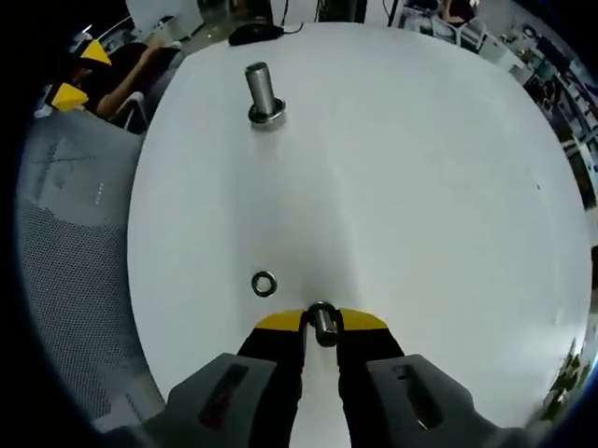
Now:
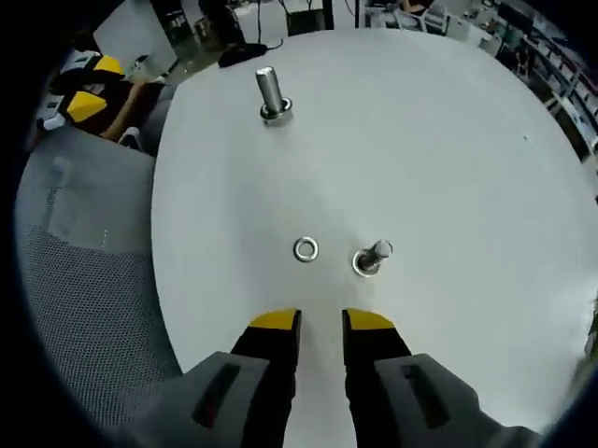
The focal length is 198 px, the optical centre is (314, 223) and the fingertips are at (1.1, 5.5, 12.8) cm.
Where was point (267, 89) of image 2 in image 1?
[257, 90]
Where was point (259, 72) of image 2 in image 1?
[250, 71]
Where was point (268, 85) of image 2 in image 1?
[259, 85]
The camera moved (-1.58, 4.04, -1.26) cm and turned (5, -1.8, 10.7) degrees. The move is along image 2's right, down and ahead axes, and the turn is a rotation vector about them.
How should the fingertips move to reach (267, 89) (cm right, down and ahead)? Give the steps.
Match in image 1: (257, 90)
Lens distortion: too large to triangulate
Depth by eye: about 15.5 cm
Right of the camera: about -4.5 cm
Down from the camera: about -13.0 cm
Offset = (right, down, depth) - fingertips = (-4.5, -13.0, 15.5) - (1.1, 5.5, 12.8) = (-5.6, -18.5, 2.7) cm
Between the fingers? no
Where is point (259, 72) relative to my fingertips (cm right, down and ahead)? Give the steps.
Match in image 1: (250, 71)
Lens distortion: too large to triangulate
Depth by eye: about 13.9 cm
Right of the camera: about -5.1 cm
Down from the camera: about -14.1 cm
Offset = (right, down, depth) - fingertips = (-5.1, -14.1, 13.9) - (1.1, 5.5, 12.8) = (-6.2, -19.6, 1.1) cm
Between the fingers? no
